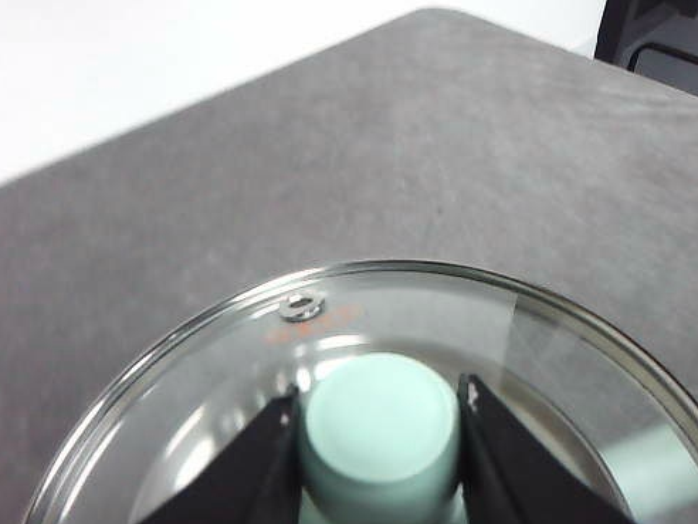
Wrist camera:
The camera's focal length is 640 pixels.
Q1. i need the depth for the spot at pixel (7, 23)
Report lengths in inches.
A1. It's 19.6 inches away.

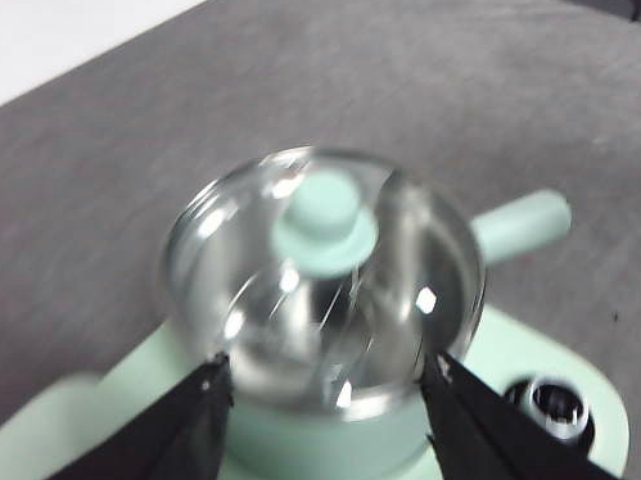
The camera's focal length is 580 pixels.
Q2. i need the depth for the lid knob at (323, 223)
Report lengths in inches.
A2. It's 10.3 inches away.

